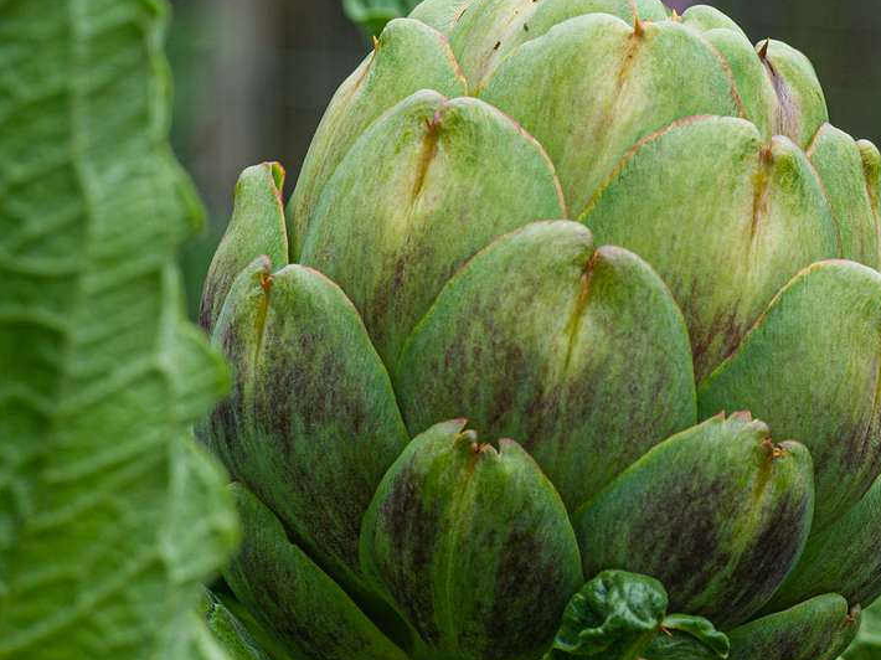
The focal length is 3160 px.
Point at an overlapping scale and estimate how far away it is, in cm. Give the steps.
Location: (556, 355)
Edge pixels: (422, 321), (690, 392)
Size in pixels = √((690 - 422)² + (392 - 321)²) = 277 px
Physical size ≈ 3.8 cm
Depth = focal length × physical size / size in pixels = 3160 × 3.8 / 277 = 43.4 cm
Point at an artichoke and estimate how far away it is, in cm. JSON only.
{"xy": [566, 364], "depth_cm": 43.3}
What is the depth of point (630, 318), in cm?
43.5
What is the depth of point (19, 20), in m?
0.373
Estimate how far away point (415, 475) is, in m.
0.438
